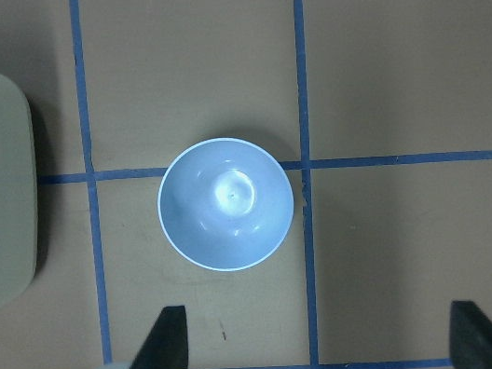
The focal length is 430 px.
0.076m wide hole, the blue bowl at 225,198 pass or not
no
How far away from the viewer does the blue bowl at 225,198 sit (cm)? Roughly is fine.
~48cm
